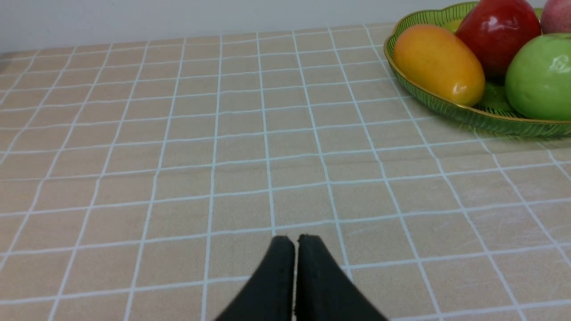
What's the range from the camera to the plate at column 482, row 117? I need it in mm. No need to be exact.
~336 millimeters
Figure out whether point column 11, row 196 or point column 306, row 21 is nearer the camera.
Point column 11, row 196
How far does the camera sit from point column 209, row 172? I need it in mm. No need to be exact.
~339 millimeters
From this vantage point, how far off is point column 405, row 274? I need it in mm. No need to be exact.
~258 millimeters
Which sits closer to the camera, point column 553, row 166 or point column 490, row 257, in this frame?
Point column 490, row 257
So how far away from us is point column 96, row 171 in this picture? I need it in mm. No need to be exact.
~345 millimeters
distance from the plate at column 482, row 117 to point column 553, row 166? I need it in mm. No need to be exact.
~68 millimeters
